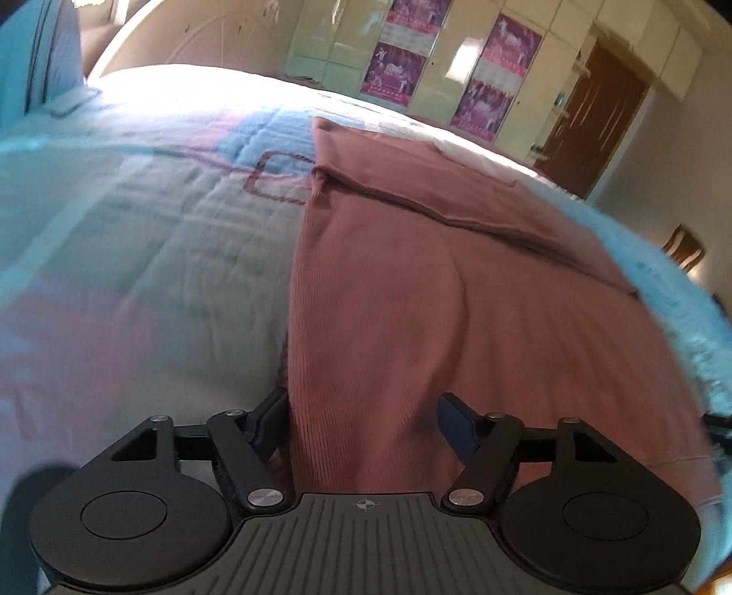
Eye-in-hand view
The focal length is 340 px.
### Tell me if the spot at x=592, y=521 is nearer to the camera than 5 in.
Yes

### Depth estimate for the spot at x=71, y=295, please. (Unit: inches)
5.6 in

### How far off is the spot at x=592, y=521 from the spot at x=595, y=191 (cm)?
427.2 cm

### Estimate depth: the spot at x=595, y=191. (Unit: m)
3.133 m

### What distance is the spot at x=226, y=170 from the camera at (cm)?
27.7 cm

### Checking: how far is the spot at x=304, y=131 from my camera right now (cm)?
40.1 cm

